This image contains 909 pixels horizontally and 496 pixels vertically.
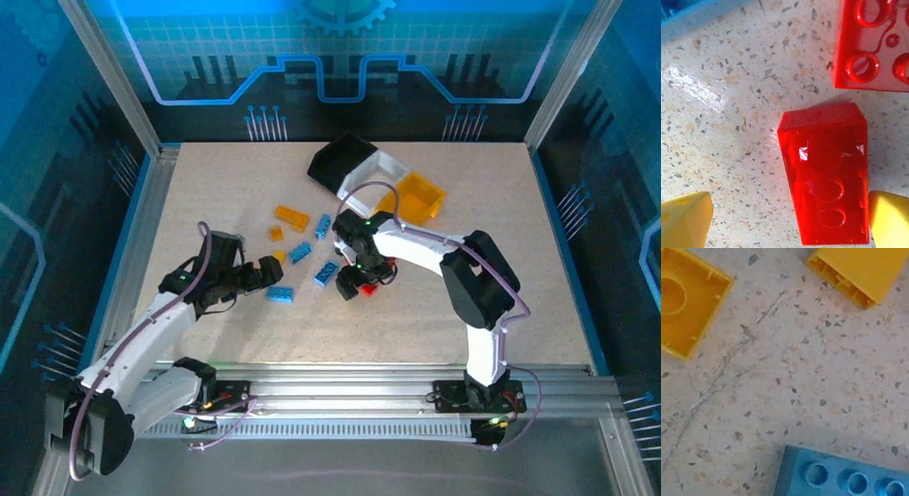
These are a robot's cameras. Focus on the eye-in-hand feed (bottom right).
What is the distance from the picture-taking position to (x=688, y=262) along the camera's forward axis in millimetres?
169

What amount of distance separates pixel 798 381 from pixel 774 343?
0.02 meters

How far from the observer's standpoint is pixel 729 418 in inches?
7.43

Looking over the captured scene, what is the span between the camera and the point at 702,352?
0.618ft

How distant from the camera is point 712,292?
171 millimetres

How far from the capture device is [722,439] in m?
0.19

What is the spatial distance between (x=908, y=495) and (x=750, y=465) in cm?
6.3

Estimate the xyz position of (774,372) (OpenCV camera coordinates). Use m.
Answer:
(-0.004, 0.000, 0.194)

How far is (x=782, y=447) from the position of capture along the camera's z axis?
0.632ft

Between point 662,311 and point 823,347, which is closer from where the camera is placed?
point 662,311

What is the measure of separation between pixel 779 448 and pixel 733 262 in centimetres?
7.3

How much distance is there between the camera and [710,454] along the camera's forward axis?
0.611 feet

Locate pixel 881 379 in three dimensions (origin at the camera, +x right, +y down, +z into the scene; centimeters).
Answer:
(4.1, 0.3, 20.4)

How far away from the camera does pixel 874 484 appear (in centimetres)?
18.1

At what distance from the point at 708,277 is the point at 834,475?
82 mm

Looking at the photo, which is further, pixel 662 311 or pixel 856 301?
pixel 856 301

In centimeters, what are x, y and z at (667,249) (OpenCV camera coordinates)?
(-3.6, -3.8, 16.8)

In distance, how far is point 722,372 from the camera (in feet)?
0.62

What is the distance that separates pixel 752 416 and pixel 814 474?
0.113ft

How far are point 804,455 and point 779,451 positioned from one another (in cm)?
1.9
